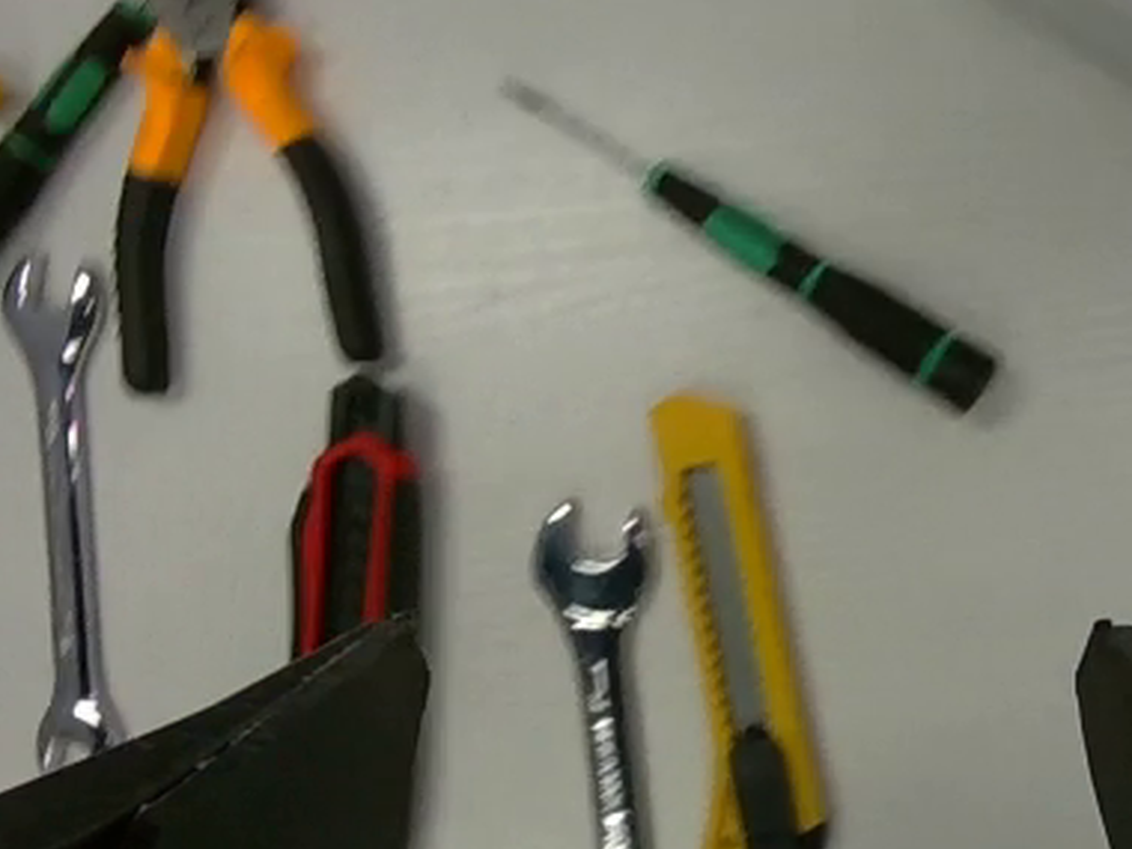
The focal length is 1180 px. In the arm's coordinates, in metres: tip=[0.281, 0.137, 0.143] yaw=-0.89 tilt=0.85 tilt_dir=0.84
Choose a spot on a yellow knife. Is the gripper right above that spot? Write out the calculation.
Yellow knife: at (737, 641)
Going straight down, the gripper lands at: (853, 563)
Offset right in the image ≈ -0.028 m
Offset up in the image ≈ -0.020 m
Image right, in the arm's axes = (cos(yaw), sin(yaw)) = (cos(-0.89), sin(-0.89)) = (0.629, -0.777)
Image up, in the arm's axes = (-sin(yaw), cos(yaw)) = (0.777, 0.629)
Move = offset right × image right + offset up × image up = -0.028 × (0.629, -0.777) + (-0.020) × (0.777, 0.629) = (-0.033, 0.009) m
Target = tip + move = (0.281, 0.137) + (-0.033, 0.009) = (0.248, 0.146) m
Distance to move = √((-0.033)² + 0.009²) = 0.034 m
Lined up (within 0.02 m)? 0.034 ≥ 0.02, so no
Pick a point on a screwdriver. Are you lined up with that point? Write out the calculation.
Screwdriver: at (802, 284)
Going straight down, the gripper lands at: (853, 563)
Offset right in the image ≈ -0.011 m
Offset up in the image ≈ 0.066 m
Image right, in the arm's axes = (cos(yaw), sin(yaw)) = (cos(-0.89), sin(-0.89)) = (0.629, -0.777)
Image up, in the arm's axes = (-sin(yaw), cos(yaw)) = (0.777, 0.629)
Move = offset right × image right + offset up × image up = -0.011 × (0.629, -0.777) + 0.066 × (0.777, 0.629) = (0.044, 0.050) m
Target = tip + move = (0.281, 0.137) + (0.044, 0.050) = (0.325, 0.187) m
Distance to move = √(0.044² + 0.050²) = 0.067 m
Lined up (within 0.02 m)? 0.067 ≥ 0.02, so no
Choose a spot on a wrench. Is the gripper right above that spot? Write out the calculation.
Wrench: at (612, 790)
Going straight down, the gripper lands at: (853, 563)
Offset right in the image ≈ -0.061 m
Offset up in the image ≈ -0.059 m
Image right, in the arm's axes = (cos(yaw), sin(yaw)) = (cos(-0.89), sin(-0.89)) = (0.629, -0.777)
Image up, in the arm's axes = (-sin(yaw), cos(yaw)) = (0.777, 0.629)
Move = offset right × image right + offset up × image up = -0.061 × (0.629, -0.777) + (-0.059) × (0.777, 0.629) = (-0.084, 0.010) m
Target = tip + move = (0.281, 0.137) + (-0.084, 0.010) = (0.197, 0.147) m
Distance to move = √((-0.084)² + 0.010²) = 0.085 m
Lined up (within 0.02 m)? 0.085 ≥ 0.02, so no
